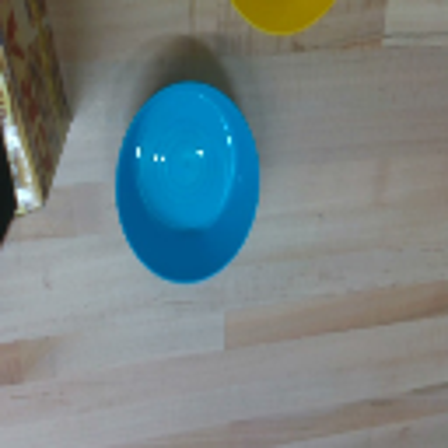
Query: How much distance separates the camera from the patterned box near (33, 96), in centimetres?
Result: I'd say 28cm.
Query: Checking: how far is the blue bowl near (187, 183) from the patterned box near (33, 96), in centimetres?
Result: About 16cm, straight-line.
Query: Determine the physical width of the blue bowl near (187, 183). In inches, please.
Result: Around 5in across.
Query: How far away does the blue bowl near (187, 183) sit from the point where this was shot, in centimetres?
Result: That's 41cm.
